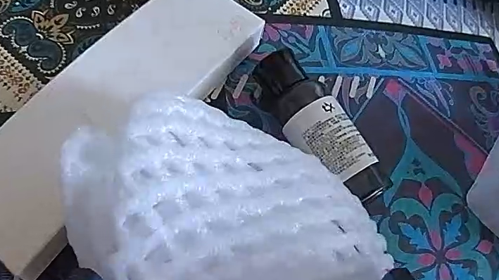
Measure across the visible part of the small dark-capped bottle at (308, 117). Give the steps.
True span ≈ 7.5 cm
Endpoints: (258, 63), (380, 193)
Span in the image = √((380 - 258)² + (193 - 63)²) = 178 px
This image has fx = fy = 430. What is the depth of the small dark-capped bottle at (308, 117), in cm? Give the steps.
Depth = focal length × true span / span in the image = 430 × 7.5 / 178 = 18.1 cm
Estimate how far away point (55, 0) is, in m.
0.20
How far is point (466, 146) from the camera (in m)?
0.21
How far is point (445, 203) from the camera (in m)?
0.20
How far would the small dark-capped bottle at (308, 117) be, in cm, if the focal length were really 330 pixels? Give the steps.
Depth = focal length × true span / span in the image = 330 × 7.5 / 178 = 13.9 cm
